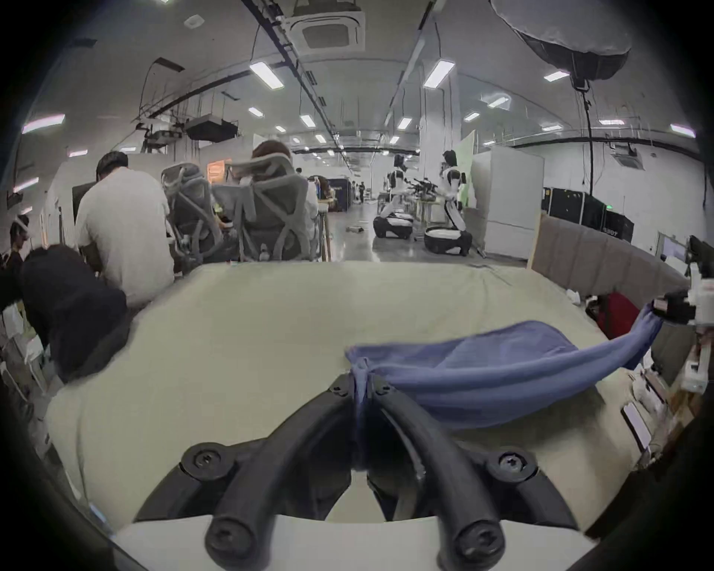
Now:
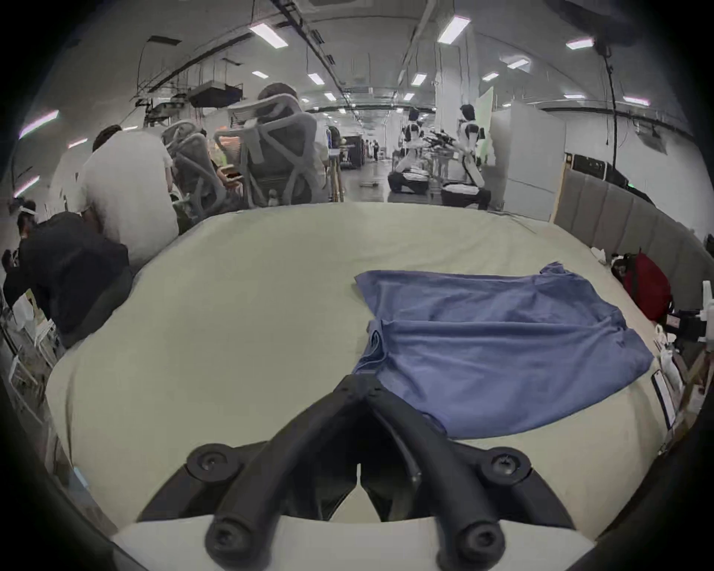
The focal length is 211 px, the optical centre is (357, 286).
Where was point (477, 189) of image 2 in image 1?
[459, 232]
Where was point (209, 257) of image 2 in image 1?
[205, 317]
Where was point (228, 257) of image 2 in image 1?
[224, 320]
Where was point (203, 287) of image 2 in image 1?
[203, 351]
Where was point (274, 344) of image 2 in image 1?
[275, 415]
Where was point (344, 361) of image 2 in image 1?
hidden
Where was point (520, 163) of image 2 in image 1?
[501, 204]
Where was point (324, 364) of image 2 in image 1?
hidden
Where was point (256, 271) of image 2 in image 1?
[252, 340]
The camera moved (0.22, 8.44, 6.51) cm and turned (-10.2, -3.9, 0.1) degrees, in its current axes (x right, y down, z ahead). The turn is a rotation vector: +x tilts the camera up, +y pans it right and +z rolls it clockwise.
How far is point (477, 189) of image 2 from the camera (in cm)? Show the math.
Match in image 1: (459, 232)
Lens distortion: too large to triangulate
Estimated depth: about 246.8 cm
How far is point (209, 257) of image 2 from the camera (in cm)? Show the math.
Match in image 1: (205, 317)
Lens distortion: too large to triangulate
Estimated depth: about 53.8 cm
